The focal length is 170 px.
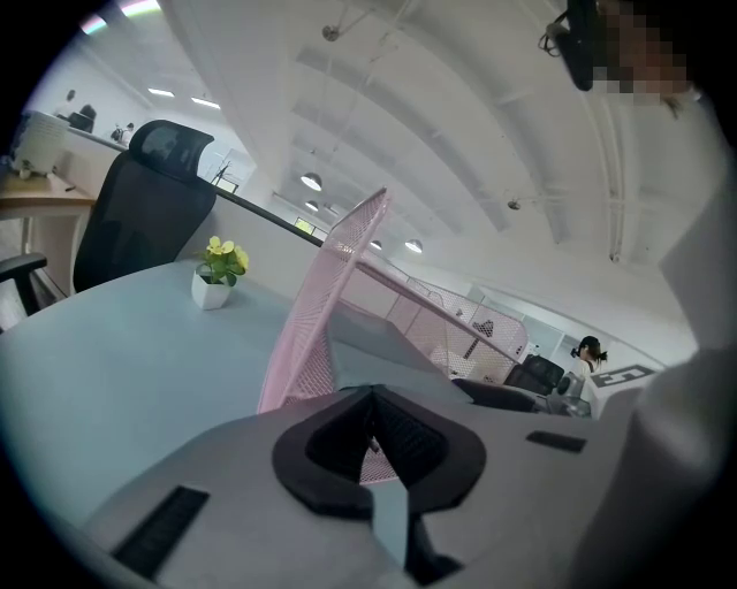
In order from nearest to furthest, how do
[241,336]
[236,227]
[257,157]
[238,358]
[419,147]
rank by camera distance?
1. [238,358]
2. [241,336]
3. [236,227]
4. [419,147]
5. [257,157]

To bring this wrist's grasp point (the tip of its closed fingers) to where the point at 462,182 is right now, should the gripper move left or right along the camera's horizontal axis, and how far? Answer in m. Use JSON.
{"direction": "right", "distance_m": 1.739}

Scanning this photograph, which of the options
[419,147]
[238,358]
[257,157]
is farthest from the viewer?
[257,157]

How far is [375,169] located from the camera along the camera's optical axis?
3.454 meters

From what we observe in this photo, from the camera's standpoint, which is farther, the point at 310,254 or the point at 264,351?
the point at 310,254

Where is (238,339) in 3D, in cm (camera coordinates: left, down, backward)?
(25.6, 8.3, -28.5)

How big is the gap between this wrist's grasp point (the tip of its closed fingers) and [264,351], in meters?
0.297

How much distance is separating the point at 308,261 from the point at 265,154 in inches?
177.97

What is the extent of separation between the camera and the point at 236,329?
12.05 inches

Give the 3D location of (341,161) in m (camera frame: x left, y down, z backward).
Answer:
(0.715, -3.274, -3.533)

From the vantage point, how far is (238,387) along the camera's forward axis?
0.655ft

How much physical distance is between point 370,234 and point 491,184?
12.376ft

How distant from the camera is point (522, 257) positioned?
2.854 meters

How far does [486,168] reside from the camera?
7.216ft

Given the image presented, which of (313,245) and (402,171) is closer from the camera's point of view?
(313,245)

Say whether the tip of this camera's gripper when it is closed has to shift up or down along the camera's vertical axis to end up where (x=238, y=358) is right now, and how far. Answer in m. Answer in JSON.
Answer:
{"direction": "down", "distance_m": 0.051}

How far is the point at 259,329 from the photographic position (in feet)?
1.171

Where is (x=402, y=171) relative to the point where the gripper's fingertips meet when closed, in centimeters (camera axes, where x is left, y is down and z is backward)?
(-66.7, -277.2, -314.8)

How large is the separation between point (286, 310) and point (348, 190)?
16.477ft

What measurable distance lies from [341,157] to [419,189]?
1980 mm

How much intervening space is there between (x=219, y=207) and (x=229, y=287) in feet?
1.261

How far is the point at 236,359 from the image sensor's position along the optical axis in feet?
0.792

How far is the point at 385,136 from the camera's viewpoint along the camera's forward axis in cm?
255.4

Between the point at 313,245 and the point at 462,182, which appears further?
the point at 462,182

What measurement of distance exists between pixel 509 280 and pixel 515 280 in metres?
0.121

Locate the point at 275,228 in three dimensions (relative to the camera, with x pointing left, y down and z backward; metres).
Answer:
(0.336, -0.244, -0.546)

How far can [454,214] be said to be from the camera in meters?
3.649
